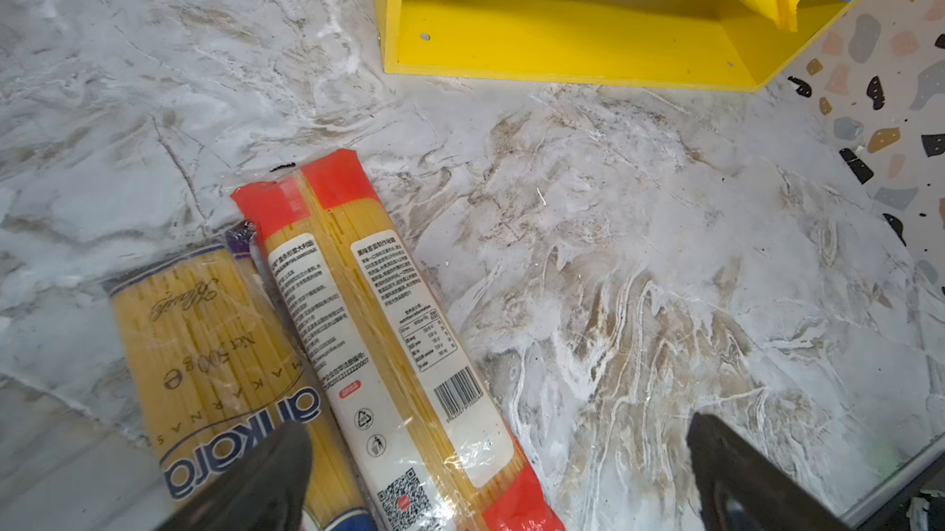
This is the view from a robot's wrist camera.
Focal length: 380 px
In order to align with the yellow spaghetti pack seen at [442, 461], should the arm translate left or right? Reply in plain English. With respect to the fingers, the yellow spaghetti pack seen at [442, 461] is located on the left.
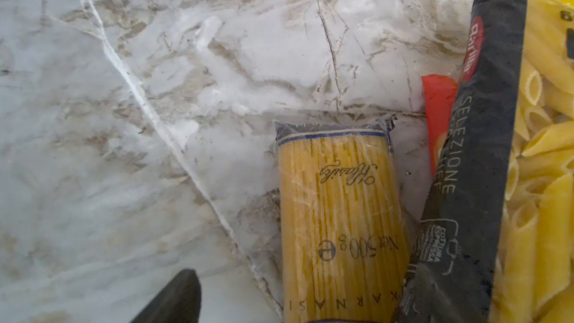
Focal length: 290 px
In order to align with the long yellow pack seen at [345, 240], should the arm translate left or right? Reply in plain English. With respect to the fingers, the long yellow pack seen at [345, 240] is located on the right.
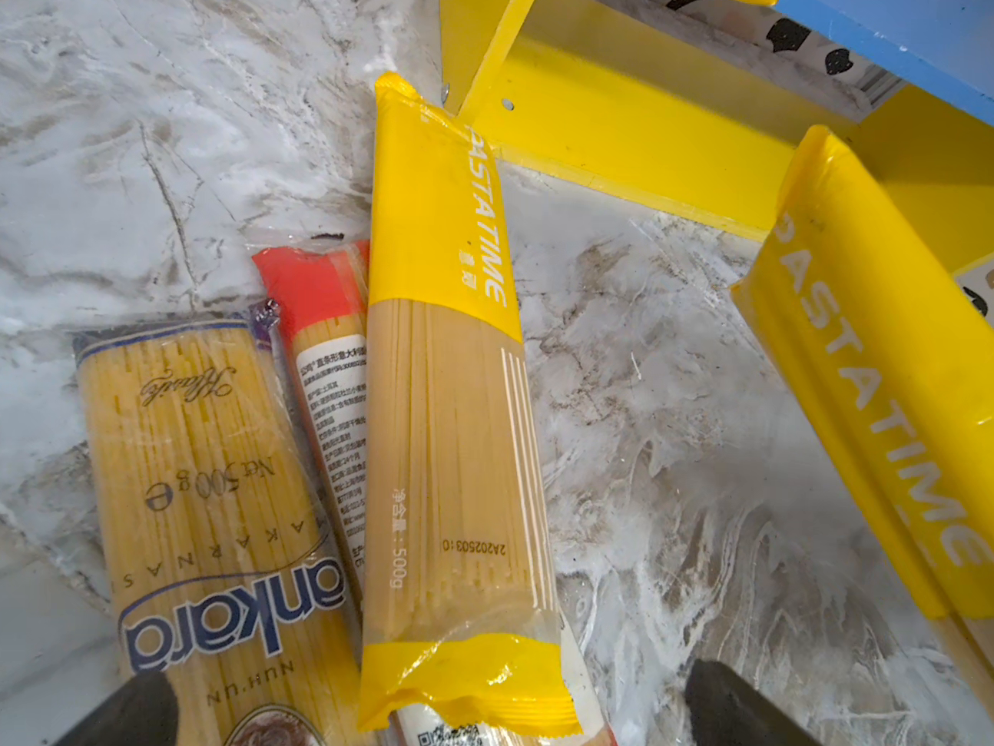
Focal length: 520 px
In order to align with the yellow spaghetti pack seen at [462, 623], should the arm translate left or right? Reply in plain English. With respect to the fingers, the yellow spaghetti pack seen at [462, 623] is located on the right.
